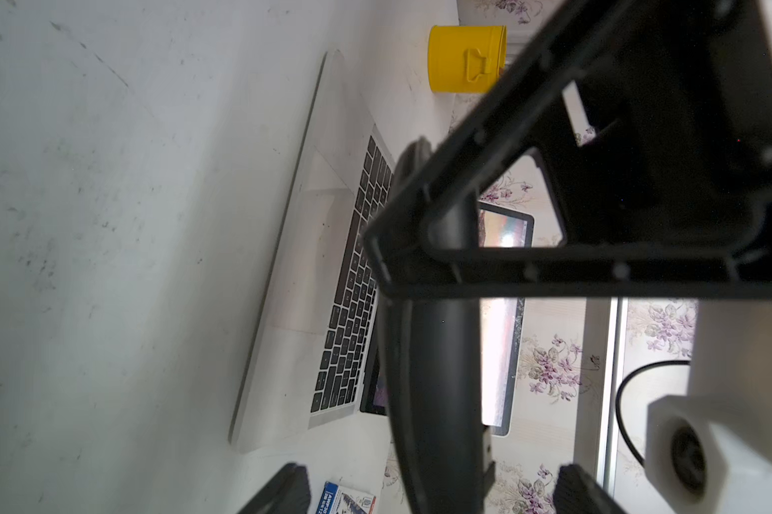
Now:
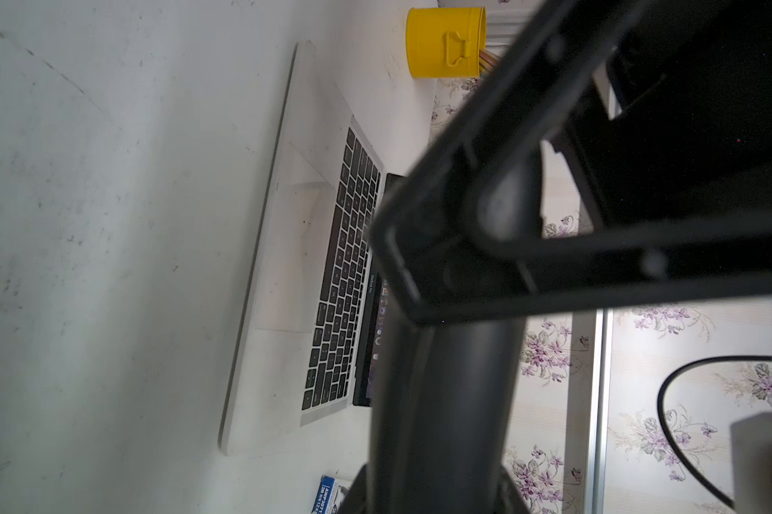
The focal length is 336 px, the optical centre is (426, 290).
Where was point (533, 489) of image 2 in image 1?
[538, 510]
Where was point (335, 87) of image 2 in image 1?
[359, 96]
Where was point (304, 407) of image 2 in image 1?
[313, 409]
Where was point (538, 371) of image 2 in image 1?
[547, 389]
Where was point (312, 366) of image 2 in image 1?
[322, 369]
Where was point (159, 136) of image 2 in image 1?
[193, 132]
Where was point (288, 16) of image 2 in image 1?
[320, 25]
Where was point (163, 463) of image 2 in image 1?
[174, 455]
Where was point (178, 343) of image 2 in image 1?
[197, 335]
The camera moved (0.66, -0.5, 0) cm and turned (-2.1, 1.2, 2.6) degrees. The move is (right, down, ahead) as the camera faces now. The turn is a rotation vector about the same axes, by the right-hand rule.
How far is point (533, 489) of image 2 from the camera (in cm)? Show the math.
Same point in image 1: (538, 510)
Lens distortion: small, but non-square pixels can throw off triangulation
Depth ~ 62.5 cm
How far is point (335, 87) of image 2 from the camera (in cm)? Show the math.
Same point in image 1: (359, 96)
Lens distortion: small, but non-square pixels can throw off triangulation
Depth ~ 31.5 cm
